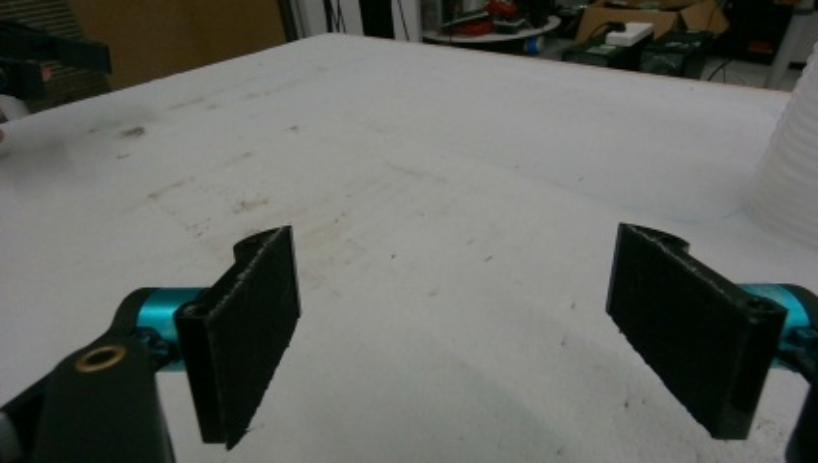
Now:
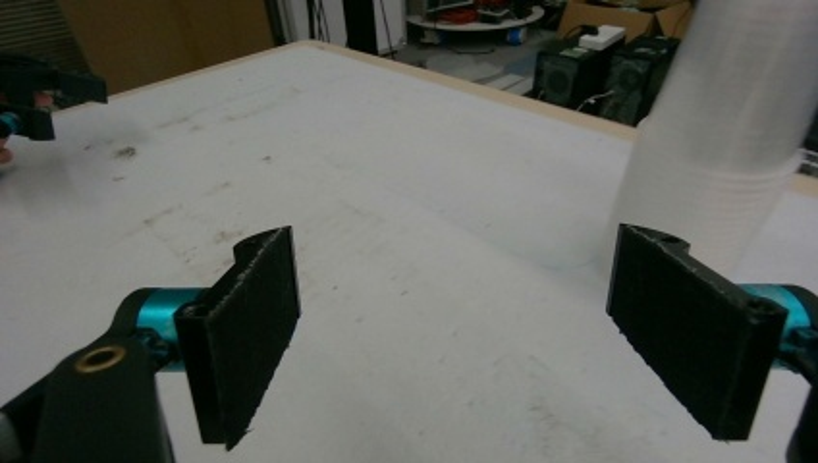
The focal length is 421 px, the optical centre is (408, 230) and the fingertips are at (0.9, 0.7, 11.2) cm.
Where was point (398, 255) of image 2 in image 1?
[471, 216]
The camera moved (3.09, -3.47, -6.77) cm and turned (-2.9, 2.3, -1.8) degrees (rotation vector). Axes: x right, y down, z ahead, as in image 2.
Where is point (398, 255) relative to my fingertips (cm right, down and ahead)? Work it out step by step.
Match in image 1: (471, 216)
Lens distortion: small
Without the rotation = (471, 216) rotated by (2.9, -2.3, 1.8) degrees = (455, 196)
Disparity in y = 196 - 255 = -59 px
Pixels from centre = 196 - 230 = -34 px
Depth = (focal length * move down - pixels from centre * move ahead) / disparity = (421 * (-3.47) - (-34) * (-6.77)) / (-59) = (-1460.87 - 230.18) / (-59) = -1691.05 / (-59) = 28.7 cm
Right of the camera = (x - centre x) * depth / focal length = (398 - 408) * 28.7 / 421 = -0.7 cm
Down from the camera = (y - centre y) * depth / focal length = (255 - 230) * 28.7 / 421 = 1.7 cm
Offset = (right, down, depth) - fingertips = (-0.7, 1.7, 28.7) - (0.9, 0.7, 11.2) = (-1.6, 1.0, 17.5) cm
Between the fingers? no
